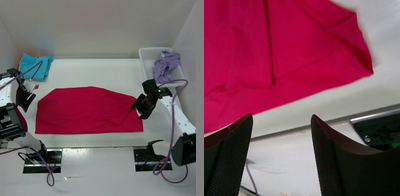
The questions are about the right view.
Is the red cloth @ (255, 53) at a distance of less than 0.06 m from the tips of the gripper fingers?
No.
